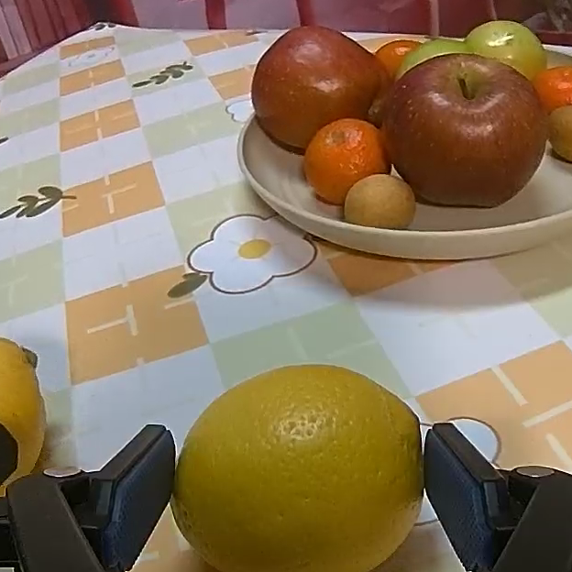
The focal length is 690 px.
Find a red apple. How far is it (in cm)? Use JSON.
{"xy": [466, 122], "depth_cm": 24.6}
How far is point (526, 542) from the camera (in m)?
0.075
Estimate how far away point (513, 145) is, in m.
0.245
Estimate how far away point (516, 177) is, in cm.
25.2
